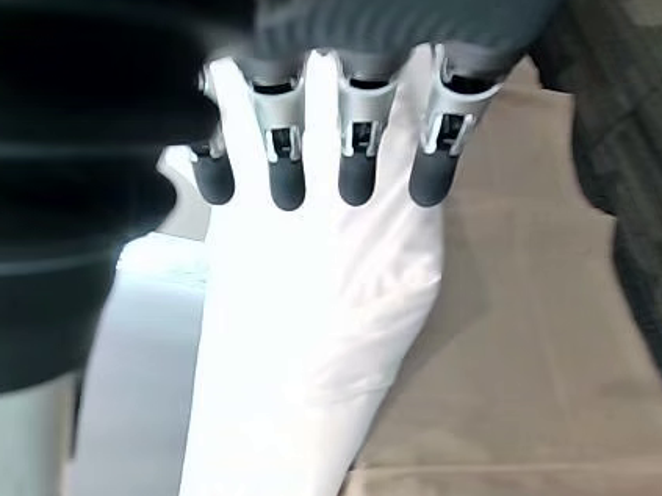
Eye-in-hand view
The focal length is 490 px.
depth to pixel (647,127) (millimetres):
751
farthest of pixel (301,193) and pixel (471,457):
pixel (471,457)
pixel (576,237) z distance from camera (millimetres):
508
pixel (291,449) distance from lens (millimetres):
348
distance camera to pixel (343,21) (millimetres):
87
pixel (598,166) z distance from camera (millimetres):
810
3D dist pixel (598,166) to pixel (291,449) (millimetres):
688
